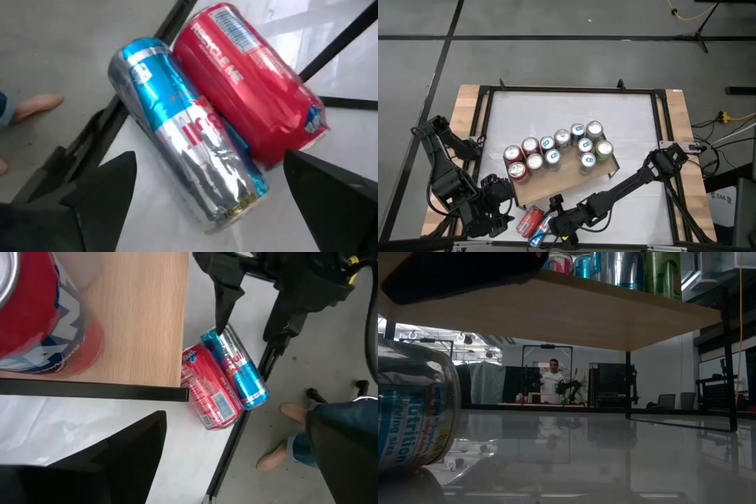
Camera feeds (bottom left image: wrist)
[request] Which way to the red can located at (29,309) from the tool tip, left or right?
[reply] Going by the photo, left.
